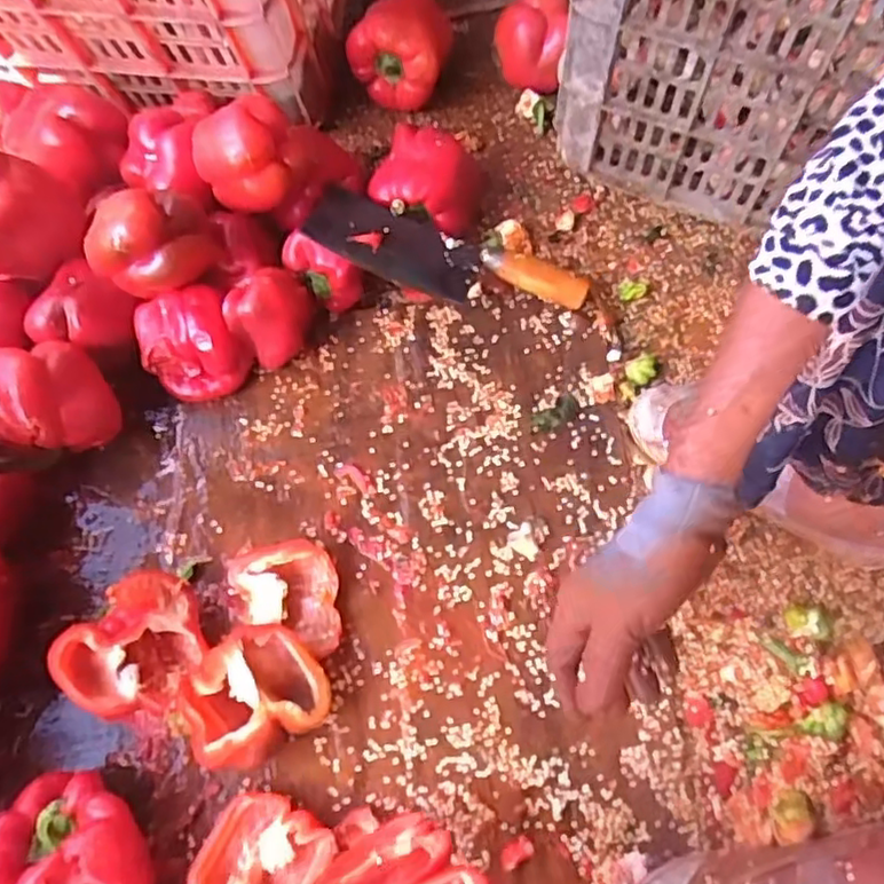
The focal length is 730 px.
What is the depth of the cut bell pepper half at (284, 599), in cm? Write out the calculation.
Opposite edges: (318, 541), (318, 660)
Actual size ≈ 9.1 cm
Apparent size = 660 - 541 = 119 px
Depth = focal length * actual size / apparent size = 730 * 9.1 / 119 = 55.8 cm
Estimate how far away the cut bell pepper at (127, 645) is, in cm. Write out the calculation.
Opposite edges: (49, 648), (208, 648)
Actual size ≈ 11.6 cm
Apparent size = 208 - 49 = 159 px
Depth = focal length * actual size / apparent size = 730 * 11.6 / 159 = 53.3 cm
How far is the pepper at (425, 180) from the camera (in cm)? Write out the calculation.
Opposite edges: (377, 165), (480, 214)
Actual size ≈ 11.1 cm
Apparent size = sqrt((480 - 377)^2 + (214 - 165)^2) = 114 px
Depth = focal length * actual size / apparent size = 730 * 11.1 / 114 = 71.1 cm
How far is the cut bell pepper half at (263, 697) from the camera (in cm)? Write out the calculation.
Opposite edges: (183, 737), (314, 657)
Actual size ≈ 11.1 cm
Apparent size = sqrt((314 - 183)^2 + (737 - 657)^2) = 153 px
Depth = focal length * actual size / apparent size = 730 * 11.1 / 153 = 53.0 cm
